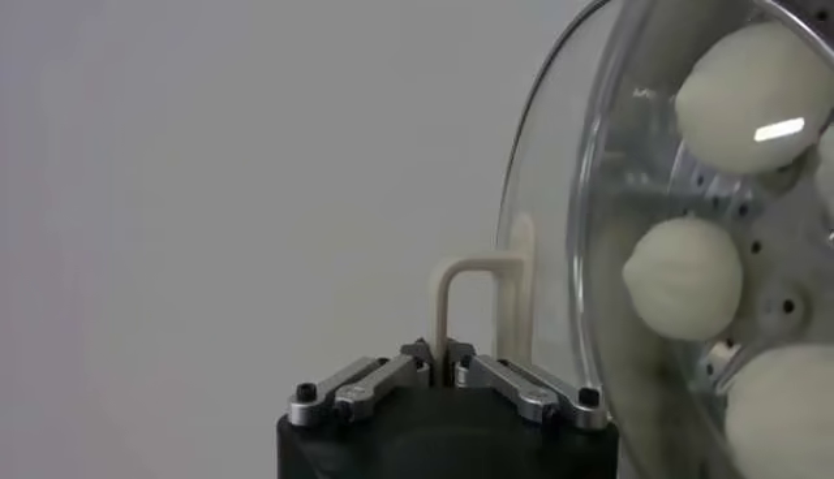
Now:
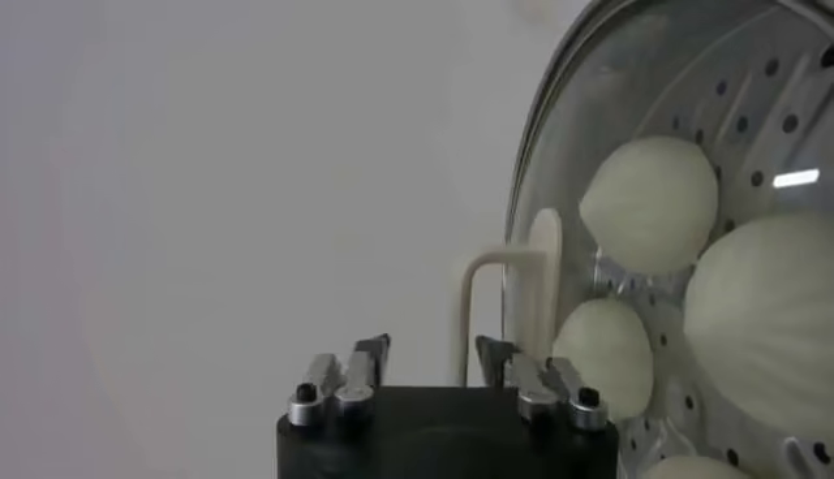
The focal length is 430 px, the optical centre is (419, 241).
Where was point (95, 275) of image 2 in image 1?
[146, 211]
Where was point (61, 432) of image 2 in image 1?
[104, 364]
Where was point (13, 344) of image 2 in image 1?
[65, 274]
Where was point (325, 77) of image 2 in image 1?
[381, 27]
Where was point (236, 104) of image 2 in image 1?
[292, 50]
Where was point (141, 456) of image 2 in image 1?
[178, 394]
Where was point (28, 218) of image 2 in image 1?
[86, 151]
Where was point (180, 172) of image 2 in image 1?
[234, 113]
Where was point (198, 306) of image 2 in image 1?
[243, 248]
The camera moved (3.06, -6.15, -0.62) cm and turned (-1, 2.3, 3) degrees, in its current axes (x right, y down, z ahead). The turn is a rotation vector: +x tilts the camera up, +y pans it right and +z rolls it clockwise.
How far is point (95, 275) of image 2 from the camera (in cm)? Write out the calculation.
In image 1: (146, 211)
Lens distortion: small
Corrected for the turn = (146, 211) rotated by (1, -2.3, -3) degrees = (119, 218)
Parallax in y = 218 - 275 = -57 px
Pixels from centre = 218 - 241 = -23 px
Depth = (focal length × move down - pixels from centre × move ahead) / parallax = (430 × (-6.15) - (-23) × (-0.62)) / (-57) = (-2644.5 - 14.26) / (-57) = -2658.76 / (-57) = 46.6 cm
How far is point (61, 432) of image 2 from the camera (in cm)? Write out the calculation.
In image 1: (104, 364)
Lens distortion: small
Corrected for the turn = (104, 364) rotated by (1, -2.3, -3) degrees = (85, 377)
Parallax in y = 377 - 432 = -55 px
Pixels from centre = 377 - 241 = 136 px
Depth = (focal length × move down - pixels from centre × move ahead) / parallax = (430 × (-6.15) - 136 × (-0.62)) / (-55) = (-2644.5 - (-84.32)) / (-55) = -2560.18 / (-55) = 46.5 cm
